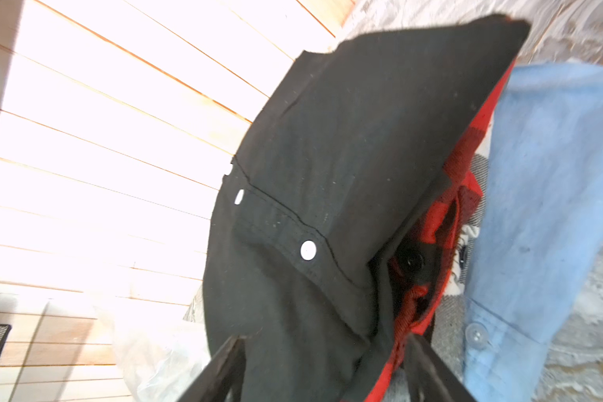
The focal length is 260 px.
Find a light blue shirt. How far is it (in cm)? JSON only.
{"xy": [576, 117], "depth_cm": 15.6}
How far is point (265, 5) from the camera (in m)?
0.367
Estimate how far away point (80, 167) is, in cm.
39.5
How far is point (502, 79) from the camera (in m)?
0.109
